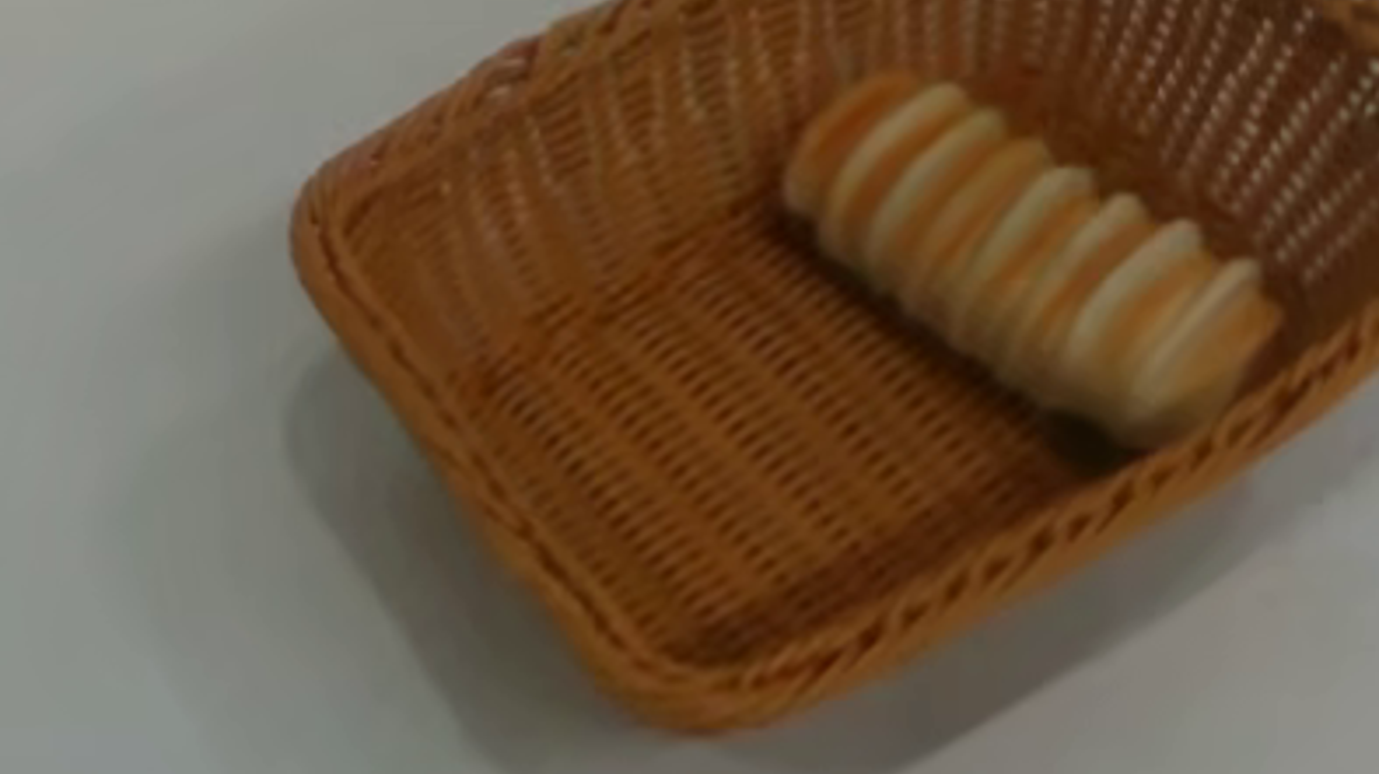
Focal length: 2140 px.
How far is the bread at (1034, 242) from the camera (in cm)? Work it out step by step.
Real size ≈ 6.0 cm
Edge pixels: (968, 358), (1080, 164)
Size in pixels = √((1080 − 968)² + (358 − 164)²) = 224 px
Distance = focal length × real size / size in pixels = 2140 × 6.0 / 224 = 57.3 cm
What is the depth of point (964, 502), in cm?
60.9
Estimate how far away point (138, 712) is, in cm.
60.2
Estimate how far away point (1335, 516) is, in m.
0.62
